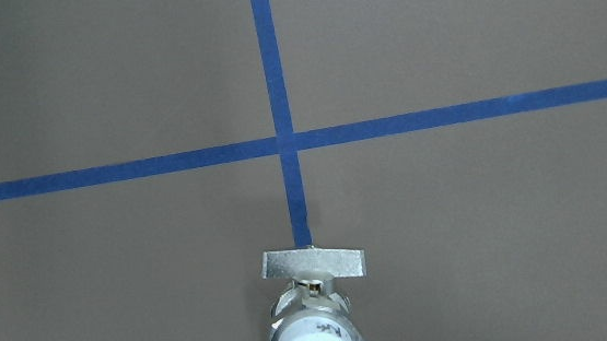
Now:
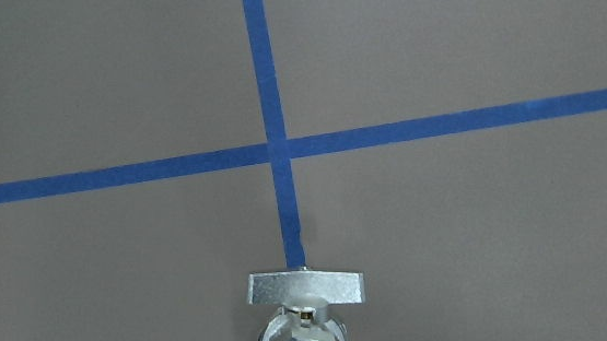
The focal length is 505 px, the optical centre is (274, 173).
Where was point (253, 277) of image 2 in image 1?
[266, 254]
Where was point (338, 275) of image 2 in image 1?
[342, 252]
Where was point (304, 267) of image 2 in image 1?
[312, 245]
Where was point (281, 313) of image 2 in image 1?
[292, 287]
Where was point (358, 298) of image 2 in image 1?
[360, 272]
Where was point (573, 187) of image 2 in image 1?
[552, 172]
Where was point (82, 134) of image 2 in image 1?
[108, 131]
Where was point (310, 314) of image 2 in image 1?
[317, 286]
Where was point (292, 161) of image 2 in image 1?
[299, 152]
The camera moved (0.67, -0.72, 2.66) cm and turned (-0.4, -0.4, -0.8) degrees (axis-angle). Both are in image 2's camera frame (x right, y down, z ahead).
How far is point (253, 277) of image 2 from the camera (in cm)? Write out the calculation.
In image 1: (266, 254)
Lens distortion: small
Corrected for the turn = (266, 254) rotated by (0.4, 0.4, 0.8) degrees = (268, 250)
Parallax in y = 250 - 277 = -27 px
Pixels from centre = 250 - 173 = 77 px
Depth = (focal length × move down - pixels from centre × move ahead) / parallax = (505 × (-0.72) - 77 × 2.66) / (-27) = (-363.6 - 204.82) / (-27) = -568.42 / (-27) = 21.1 cm
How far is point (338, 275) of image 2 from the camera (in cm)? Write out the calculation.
In image 1: (342, 252)
Lens distortion: small
Corrected for the turn = (342, 252) rotated by (0.4, 0.4, 0.8) degrees = (344, 249)
Parallax in y = 249 - 275 = -26 px
Pixels from centre = 249 - 173 = 76 px
Depth = (focal length × move down - pixels from centre × move ahead) / parallax = (505 × (-0.72) - 76 × 2.66) / (-26) = (-363.6 - 202.16) / (-26) = -565.76 / (-26) = 21.8 cm
